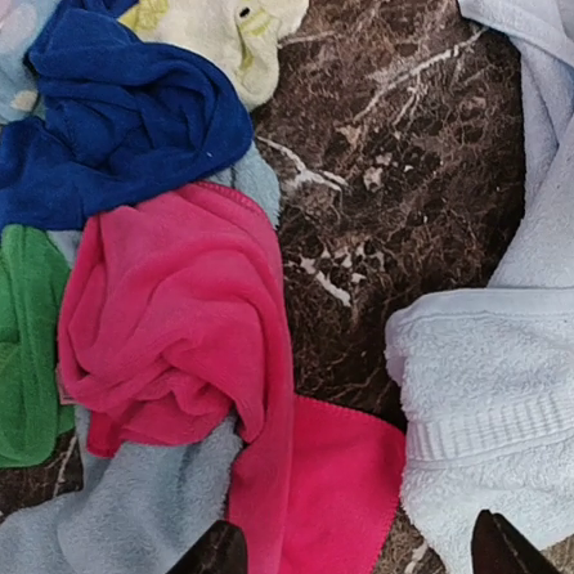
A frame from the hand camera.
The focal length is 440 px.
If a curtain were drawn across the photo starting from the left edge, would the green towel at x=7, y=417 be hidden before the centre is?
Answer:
Yes
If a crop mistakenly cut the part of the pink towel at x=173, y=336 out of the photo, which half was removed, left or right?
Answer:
Left
